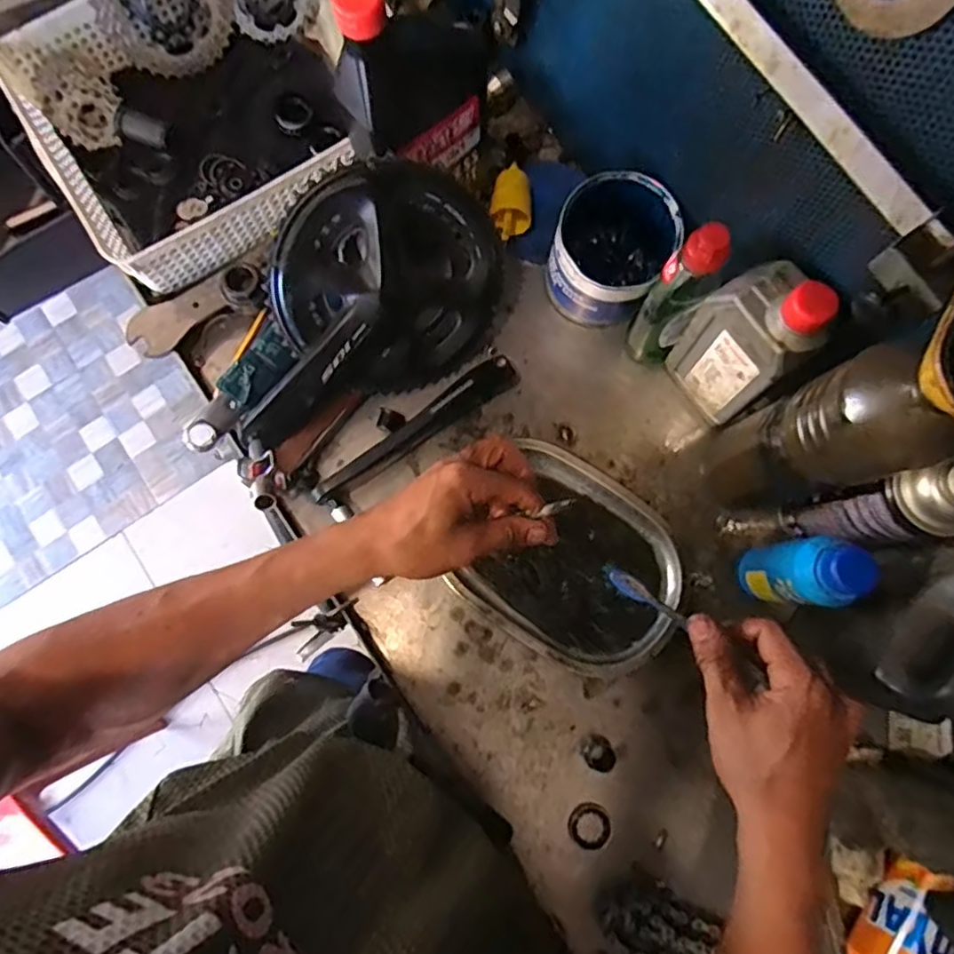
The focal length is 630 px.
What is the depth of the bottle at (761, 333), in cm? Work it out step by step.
Opposite edges: (686, 397), (827, 284)
Actual size ≈ 14.1 cm
Size in the image = √((827 - 686)² + (397 - 284)²) = 181 px
Depth = focal length × actual size / size in the image = 630 × 14.1 / 181 = 49.1 cm
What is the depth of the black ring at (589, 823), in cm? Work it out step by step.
Opposite edges: (589, 801), (589, 851)
Actual size ≈ 4.0 cm
Size in the image = 851 - 801 = 50 px
Depth = focal length × actual size / size in the image = 630 × 4.0 / 50 = 50.4 cm
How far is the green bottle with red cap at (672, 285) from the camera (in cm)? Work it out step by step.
Opposite edges: (721, 223), (633, 359)
Actual size ≈ 13.5 cm
Size in the image = √((721 - 633)² + (359 - 223)²) = 162 px
Depth = focal length × actual size / size in the image = 630 × 13.5 / 162 = 52.5 cm
